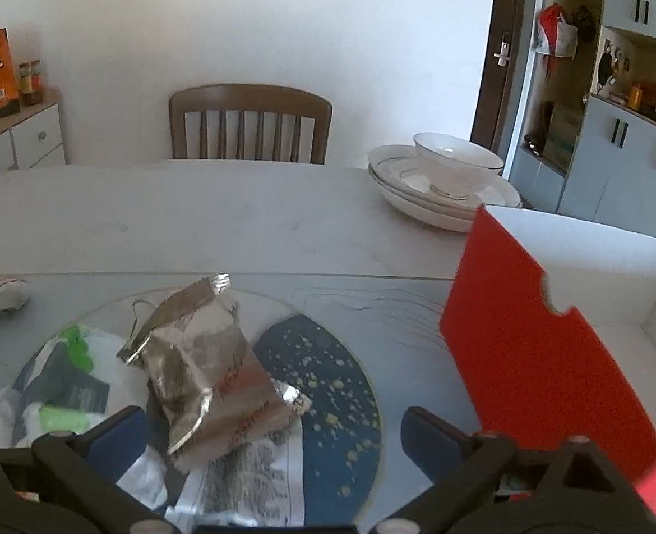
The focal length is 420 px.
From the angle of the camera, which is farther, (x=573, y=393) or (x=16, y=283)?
(x=16, y=283)

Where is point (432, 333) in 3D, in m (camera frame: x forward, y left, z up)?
(0.325, -0.084, -0.052)

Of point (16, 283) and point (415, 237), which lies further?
point (415, 237)

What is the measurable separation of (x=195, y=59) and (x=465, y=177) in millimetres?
931

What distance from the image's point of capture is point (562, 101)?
2397mm

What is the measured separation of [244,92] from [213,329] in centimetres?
102.5

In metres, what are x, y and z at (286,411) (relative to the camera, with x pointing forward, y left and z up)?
(0.227, 0.023, -0.082)

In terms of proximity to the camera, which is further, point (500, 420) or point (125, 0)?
point (125, 0)

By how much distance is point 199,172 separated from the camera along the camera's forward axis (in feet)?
1.800

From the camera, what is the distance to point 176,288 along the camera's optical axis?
0.332 m

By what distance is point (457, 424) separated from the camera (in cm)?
25.0

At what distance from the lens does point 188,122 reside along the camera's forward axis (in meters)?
1.118

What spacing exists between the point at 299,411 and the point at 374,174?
331mm

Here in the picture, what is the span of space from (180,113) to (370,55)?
1.869 feet

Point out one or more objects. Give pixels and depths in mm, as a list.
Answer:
- wooden chair (251, 99): 1084 mm
- red box (549, 368): 193 mm
- bowl (443, 182): 482 mm
- crumpled silver foil bag (202, 368): 188 mm
- flat printed sachet (255, 474): 184 mm

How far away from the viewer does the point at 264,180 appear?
1.796 feet

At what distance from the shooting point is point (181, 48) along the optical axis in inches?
40.34

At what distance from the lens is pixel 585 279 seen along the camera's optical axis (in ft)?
1.073
